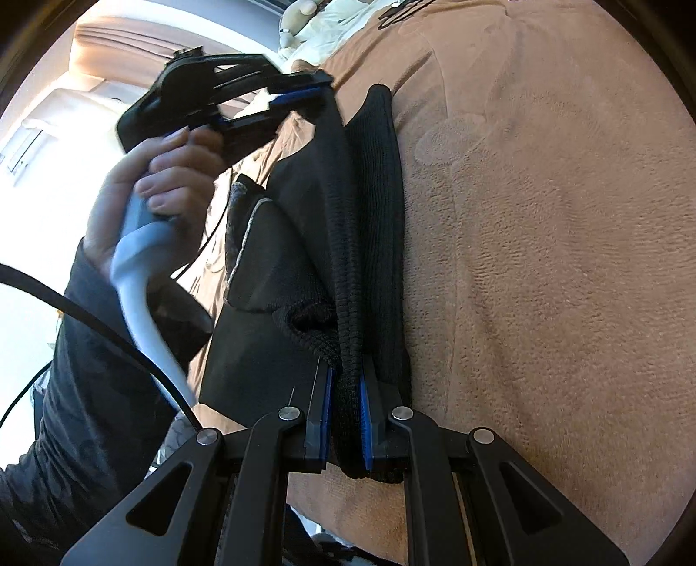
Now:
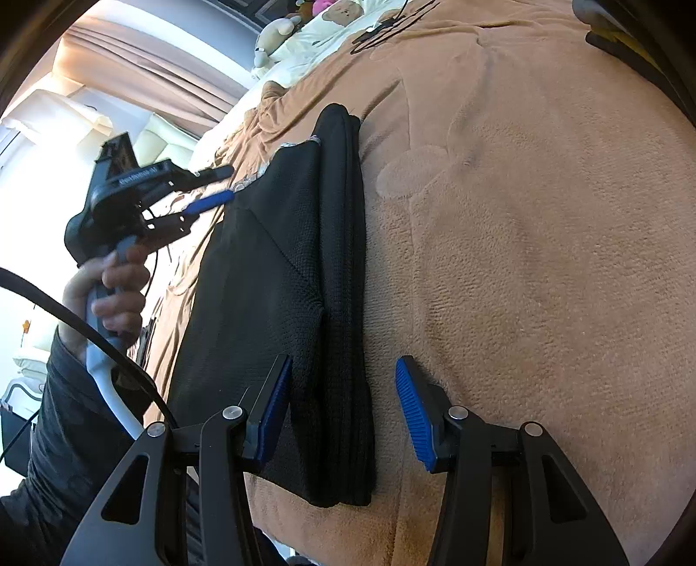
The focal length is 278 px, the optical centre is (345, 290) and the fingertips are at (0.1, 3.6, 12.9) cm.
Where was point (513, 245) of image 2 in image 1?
[557, 212]
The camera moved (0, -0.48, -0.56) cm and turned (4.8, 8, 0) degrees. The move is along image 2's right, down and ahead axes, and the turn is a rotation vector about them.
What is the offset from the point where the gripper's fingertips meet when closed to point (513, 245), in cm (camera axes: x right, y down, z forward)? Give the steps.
Same point in image 1: (557, 212)
Lens distortion: too large to triangulate
Depth ≈ 11.5 cm
Right of the camera ≈ 8.1 cm
Down from the camera ≈ -2.2 cm
From the fingertips = (right, down, depth) - fingertips = (8.1, -2.2, 11.5) - (0.1, 3.6, 12.9) = (8.0, -5.8, -1.4) cm
Between the fingers? no
